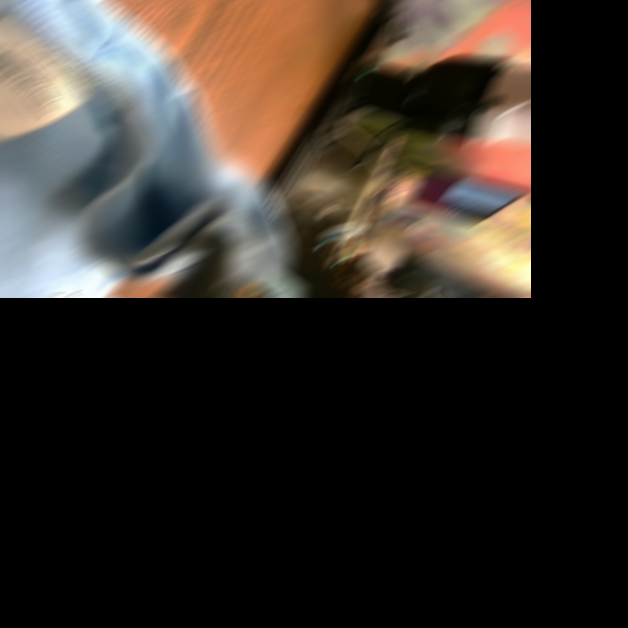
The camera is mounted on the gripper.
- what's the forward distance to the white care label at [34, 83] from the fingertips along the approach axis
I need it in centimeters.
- Approximately 3.2cm.
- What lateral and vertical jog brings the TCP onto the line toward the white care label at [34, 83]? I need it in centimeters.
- 8.8cm to the left and 5.0cm up to line up with the white care label at [34, 83].
